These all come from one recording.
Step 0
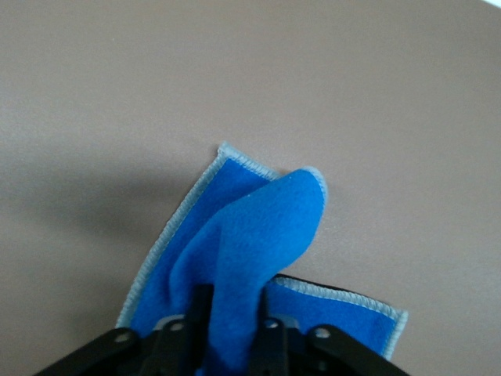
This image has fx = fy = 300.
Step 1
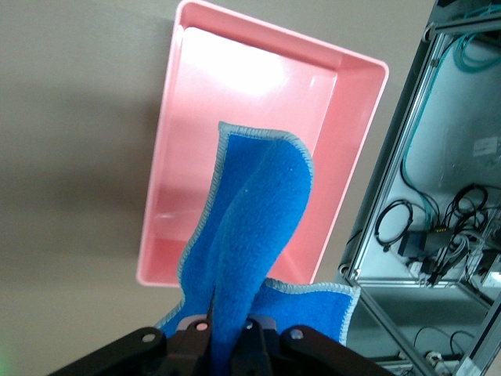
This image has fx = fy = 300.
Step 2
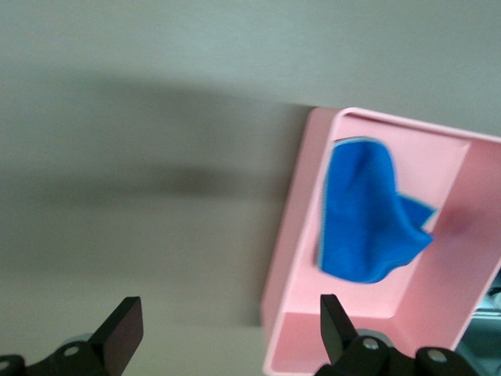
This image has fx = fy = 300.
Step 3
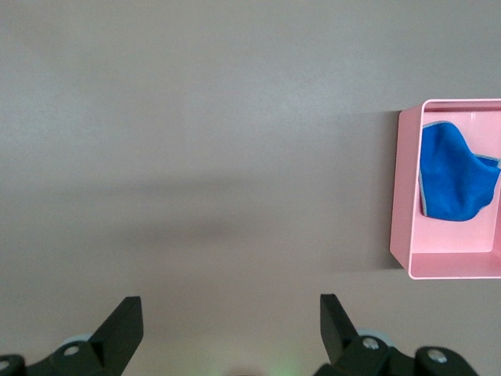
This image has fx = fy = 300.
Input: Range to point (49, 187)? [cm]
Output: 64.1 centimetres
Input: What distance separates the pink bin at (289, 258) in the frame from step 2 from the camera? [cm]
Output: 33.5 centimetres
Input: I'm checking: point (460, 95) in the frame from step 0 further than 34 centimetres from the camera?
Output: nope
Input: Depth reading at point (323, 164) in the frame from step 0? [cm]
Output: 17.8 centimetres
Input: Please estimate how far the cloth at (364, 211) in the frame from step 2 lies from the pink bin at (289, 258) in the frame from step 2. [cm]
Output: 12.5 centimetres
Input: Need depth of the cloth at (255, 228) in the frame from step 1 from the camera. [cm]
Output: 12.2 centimetres
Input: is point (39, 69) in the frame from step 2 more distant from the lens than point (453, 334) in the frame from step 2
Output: nope
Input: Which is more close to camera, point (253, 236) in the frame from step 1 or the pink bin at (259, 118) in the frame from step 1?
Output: point (253, 236) in the frame from step 1
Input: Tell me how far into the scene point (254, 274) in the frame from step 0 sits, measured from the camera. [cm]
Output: 12.4 centimetres
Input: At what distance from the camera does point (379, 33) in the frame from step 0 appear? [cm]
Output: 18.8 centimetres
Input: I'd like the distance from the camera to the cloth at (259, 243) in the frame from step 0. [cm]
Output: 12.9 centimetres
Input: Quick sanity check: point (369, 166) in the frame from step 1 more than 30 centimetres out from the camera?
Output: yep
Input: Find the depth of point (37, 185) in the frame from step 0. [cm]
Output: 15.5 centimetres
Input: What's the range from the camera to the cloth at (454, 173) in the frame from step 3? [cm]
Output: 59.5 centimetres
